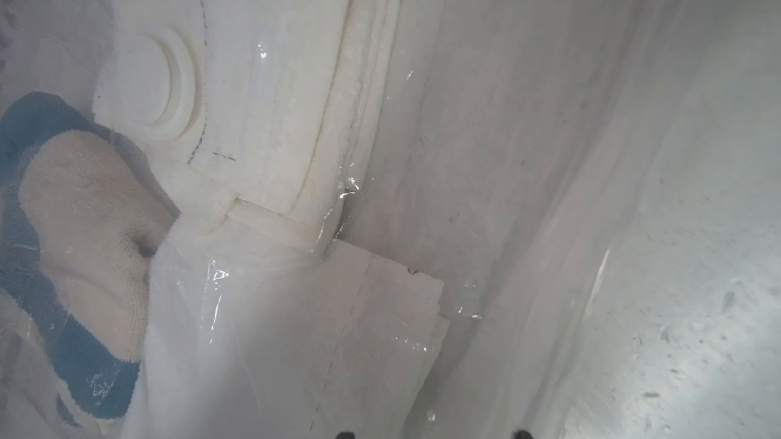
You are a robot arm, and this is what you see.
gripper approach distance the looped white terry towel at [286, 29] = 8 centimeters
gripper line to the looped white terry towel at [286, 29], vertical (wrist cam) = up: 11 centimeters
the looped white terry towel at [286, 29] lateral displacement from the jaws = left: 5 centimeters
